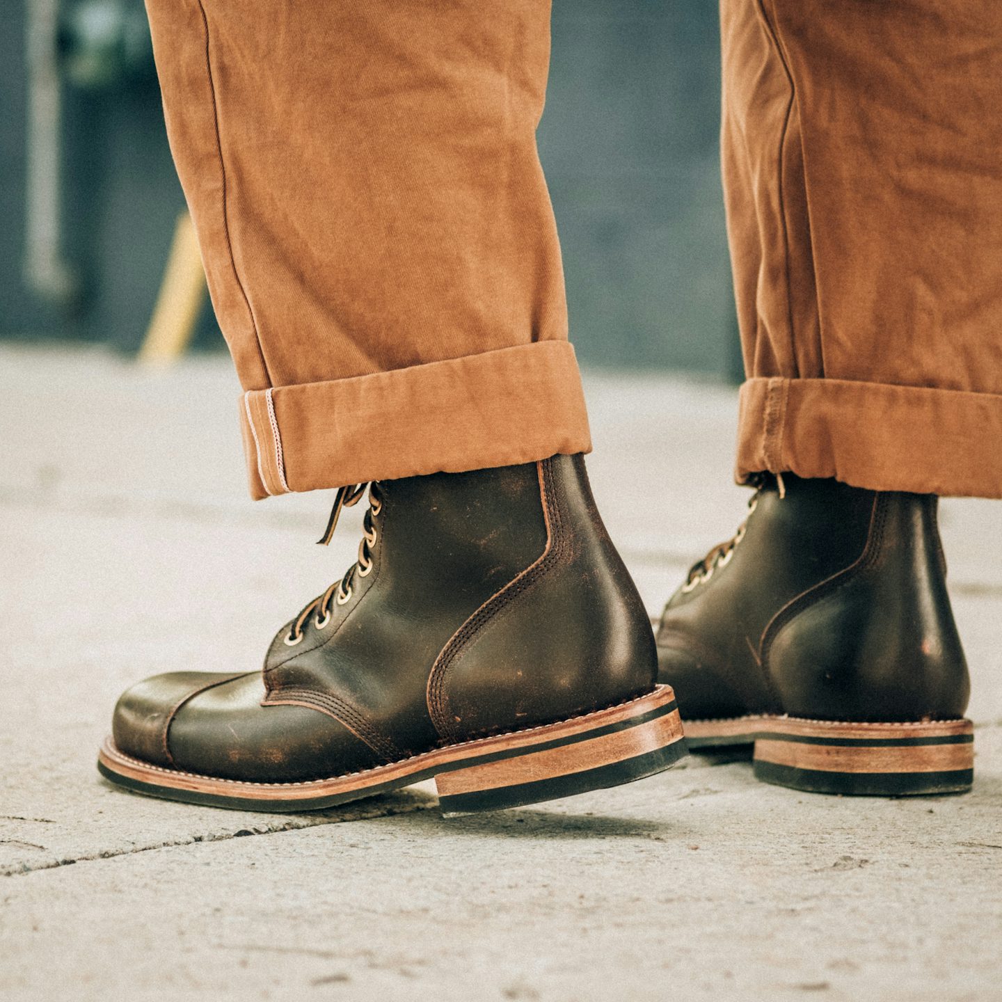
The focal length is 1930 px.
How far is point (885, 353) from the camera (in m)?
1.110
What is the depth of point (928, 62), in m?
1.095
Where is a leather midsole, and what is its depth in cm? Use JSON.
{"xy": [423, 762], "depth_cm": 101.9}
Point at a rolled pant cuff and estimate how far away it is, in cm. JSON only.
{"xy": [418, 419], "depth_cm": 98.1}
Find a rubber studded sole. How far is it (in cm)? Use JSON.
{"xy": [454, 765], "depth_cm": 101.0}
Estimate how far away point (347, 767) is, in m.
1.039
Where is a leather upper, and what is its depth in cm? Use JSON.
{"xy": [423, 640], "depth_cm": 102.3}
